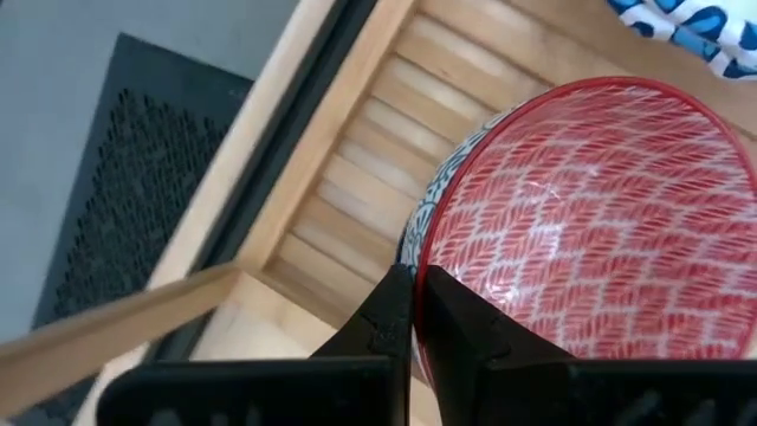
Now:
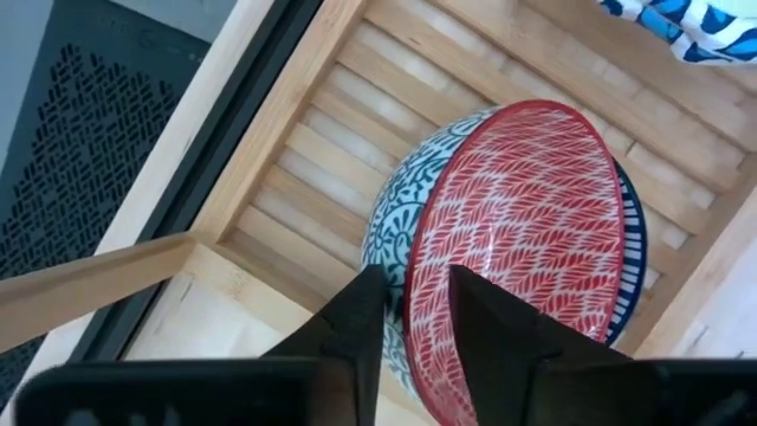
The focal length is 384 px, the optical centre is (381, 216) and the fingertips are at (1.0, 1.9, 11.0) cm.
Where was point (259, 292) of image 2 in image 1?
[299, 318]
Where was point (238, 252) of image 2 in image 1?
[279, 279]
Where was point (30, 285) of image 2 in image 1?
[92, 323]
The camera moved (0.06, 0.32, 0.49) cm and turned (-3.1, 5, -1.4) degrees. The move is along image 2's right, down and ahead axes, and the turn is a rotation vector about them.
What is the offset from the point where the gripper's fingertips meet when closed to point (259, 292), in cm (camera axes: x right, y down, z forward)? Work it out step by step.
Same point in image 1: (299, 318)
Lens distortion: small
Without the rotation = (299, 318) rotated by (3.1, -5, 1.4) degrees = (262, 296)
Parallax in y = 296 - 292 = 4 px, too small to triangulate
Depth ≈ 19.1 cm
Right of the camera = (x - centre x) · depth / focal length = (259 - 381) · 19.1 / 384 = -6.1 cm
Down from the camera = (y - centre y) · depth / focal length = (292 - 216) · 19.1 / 384 = 3.8 cm
Offset = (right, down, depth) - fingertips = (-6.1, 3.8, 19.1) - (1.0, 1.9, 11.0) = (-7.1, 1.9, 8.1) cm
Between the fingers? no
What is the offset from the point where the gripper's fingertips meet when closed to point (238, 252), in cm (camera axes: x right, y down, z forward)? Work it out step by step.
Same point in image 1: (279, 279)
Lens distortion: small
Without the rotation = (279, 279) rotated by (3.1, -5, 1.4) degrees = (242, 256)
Parallax in x = 242 - 238 = 4 px, too small to triangulate
Depth ≈ 20.3 cm
Right of the camera = (x - centre x) · depth / focal length = (238 - 381) · 20.3 / 384 = -7.6 cm
Down from the camera = (y - centre y) · depth / focal length = (252 - 216) · 20.3 / 384 = 1.9 cm
Offset = (right, down, depth) - fingertips = (-7.6, 1.9, 20.3) - (1.0, 1.9, 11.0) = (-8.6, 0.0, 9.3) cm
Between the fingers? no
